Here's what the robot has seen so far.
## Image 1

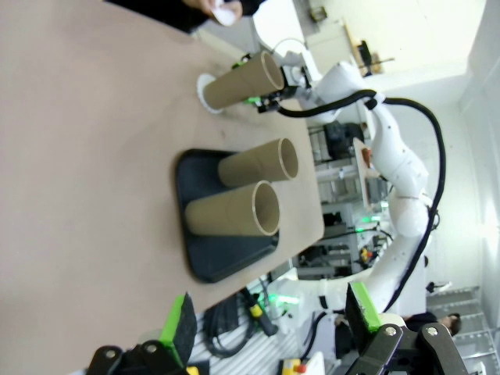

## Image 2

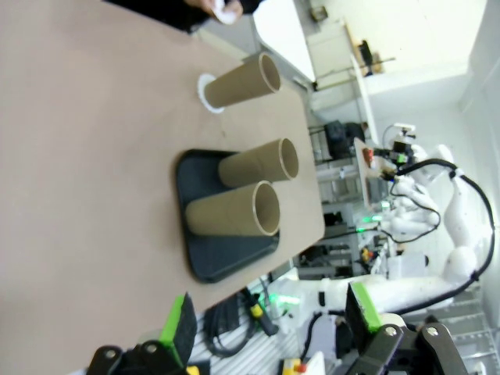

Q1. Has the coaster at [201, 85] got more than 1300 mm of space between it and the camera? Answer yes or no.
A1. no

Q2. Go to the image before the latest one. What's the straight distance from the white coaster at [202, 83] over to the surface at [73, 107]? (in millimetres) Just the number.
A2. 327

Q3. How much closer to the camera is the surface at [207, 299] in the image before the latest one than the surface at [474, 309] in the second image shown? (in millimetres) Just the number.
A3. 2930

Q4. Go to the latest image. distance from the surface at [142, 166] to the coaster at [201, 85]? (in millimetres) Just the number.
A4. 261

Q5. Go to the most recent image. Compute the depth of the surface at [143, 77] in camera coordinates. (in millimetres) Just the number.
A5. 467

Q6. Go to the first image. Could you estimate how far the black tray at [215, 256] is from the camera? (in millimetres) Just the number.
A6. 560

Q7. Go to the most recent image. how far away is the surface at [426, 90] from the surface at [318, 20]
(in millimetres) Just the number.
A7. 2504

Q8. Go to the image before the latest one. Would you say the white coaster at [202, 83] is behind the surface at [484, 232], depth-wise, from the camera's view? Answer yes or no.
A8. no

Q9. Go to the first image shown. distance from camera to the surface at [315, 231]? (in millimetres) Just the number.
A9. 1028

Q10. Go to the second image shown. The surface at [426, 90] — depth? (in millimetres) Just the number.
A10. 3307

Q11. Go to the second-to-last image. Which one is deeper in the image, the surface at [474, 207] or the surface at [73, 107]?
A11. surface at [474, 207]

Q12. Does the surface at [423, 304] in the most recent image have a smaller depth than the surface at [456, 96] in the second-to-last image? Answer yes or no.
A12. yes

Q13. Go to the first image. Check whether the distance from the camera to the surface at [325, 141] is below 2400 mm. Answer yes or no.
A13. no

